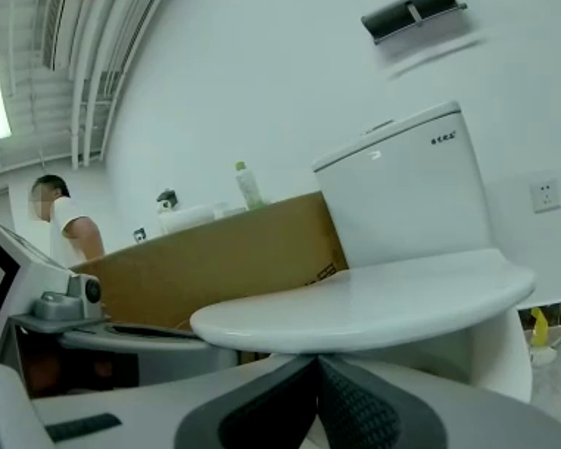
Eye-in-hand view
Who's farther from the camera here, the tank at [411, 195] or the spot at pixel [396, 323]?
The tank at [411, 195].
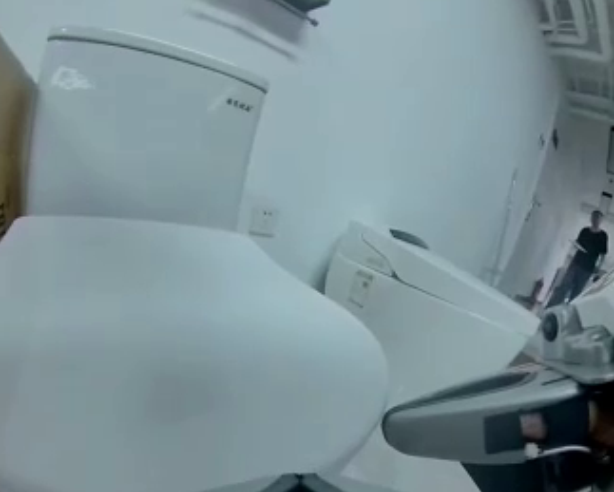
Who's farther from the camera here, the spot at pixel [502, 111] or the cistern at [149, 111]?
The spot at pixel [502, 111].
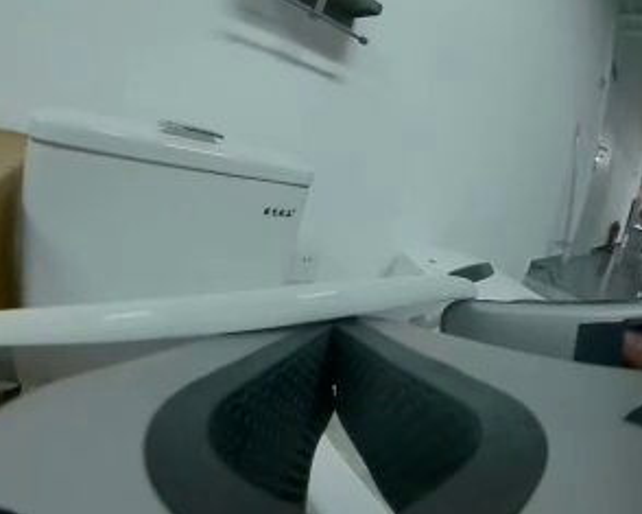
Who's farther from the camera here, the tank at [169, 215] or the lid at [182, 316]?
The tank.
